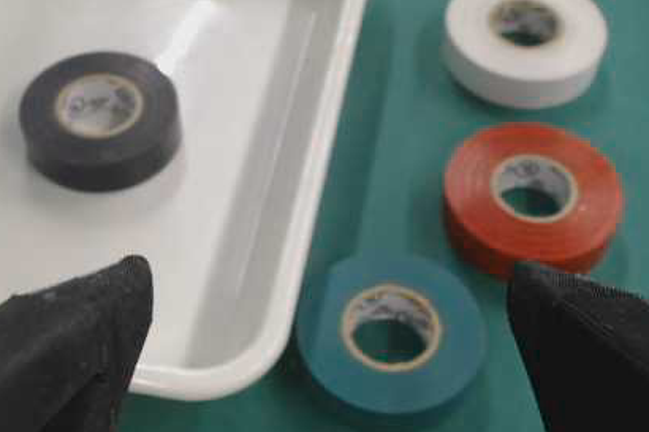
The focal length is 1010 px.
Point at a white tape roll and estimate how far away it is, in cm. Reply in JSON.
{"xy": [524, 35], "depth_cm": 48.6}
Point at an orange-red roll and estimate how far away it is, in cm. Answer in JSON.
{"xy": [524, 154], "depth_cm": 42.4}
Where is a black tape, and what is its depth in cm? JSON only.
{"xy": [100, 114], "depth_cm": 44.1}
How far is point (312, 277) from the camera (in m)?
0.404
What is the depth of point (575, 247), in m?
0.395
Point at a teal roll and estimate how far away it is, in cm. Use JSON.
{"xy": [409, 291], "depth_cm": 37.8}
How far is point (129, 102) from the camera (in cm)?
43.0
